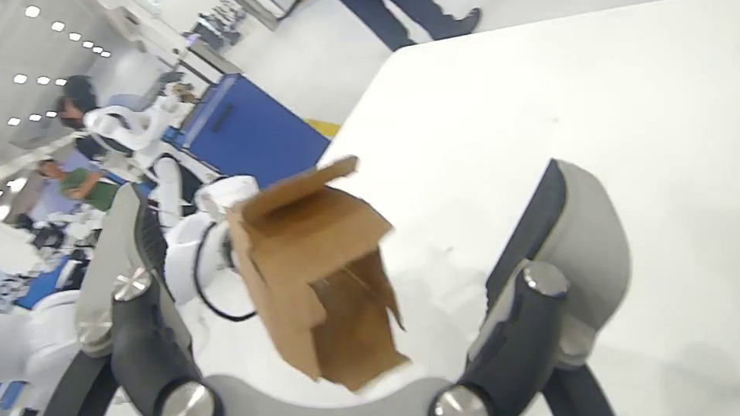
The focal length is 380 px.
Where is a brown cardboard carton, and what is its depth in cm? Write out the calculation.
Pixel: (307, 217)
Edges: (283, 181), (375, 377)
Size in the image = sqrt((375 - 283)^2 + (377 - 181)^2) = 217 px
Actual size ≈ 12.9 cm
Depth = focal length * actual size / size in the image = 380 * 12.9 / 217 = 22.6 cm
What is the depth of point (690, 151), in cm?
33.2
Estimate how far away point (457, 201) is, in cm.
51.0
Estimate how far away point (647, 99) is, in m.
0.390
